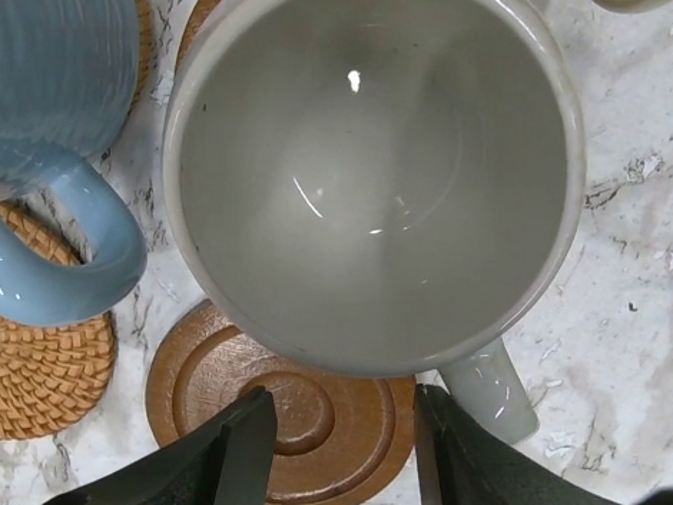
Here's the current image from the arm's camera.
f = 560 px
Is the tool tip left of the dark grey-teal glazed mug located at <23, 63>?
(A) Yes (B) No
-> (B)
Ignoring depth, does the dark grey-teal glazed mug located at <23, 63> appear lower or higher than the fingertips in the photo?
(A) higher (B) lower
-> (A)
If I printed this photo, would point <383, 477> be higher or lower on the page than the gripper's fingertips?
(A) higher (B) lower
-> (B)
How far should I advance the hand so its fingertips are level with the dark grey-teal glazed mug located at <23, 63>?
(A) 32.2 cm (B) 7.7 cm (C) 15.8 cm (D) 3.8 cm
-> (D)
